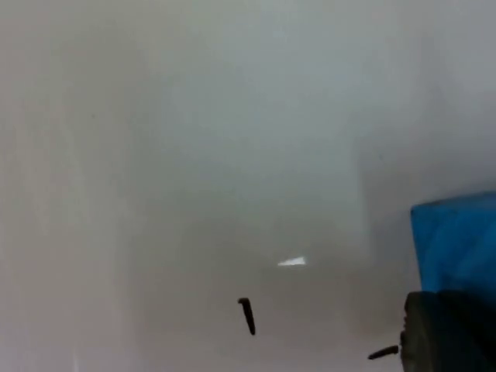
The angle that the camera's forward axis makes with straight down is 13°.
